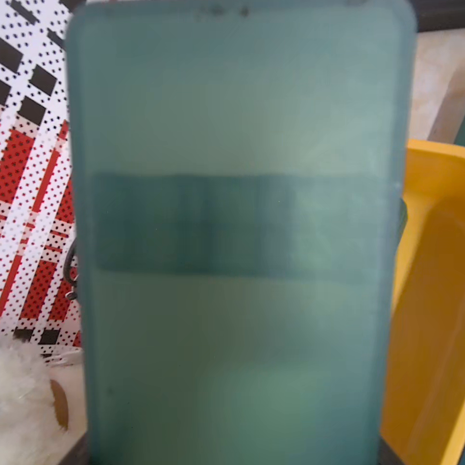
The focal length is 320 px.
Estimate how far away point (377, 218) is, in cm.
6.7
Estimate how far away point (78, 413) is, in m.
0.239
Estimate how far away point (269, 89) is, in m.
0.064
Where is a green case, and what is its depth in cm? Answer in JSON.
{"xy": [235, 275], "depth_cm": 7.1}
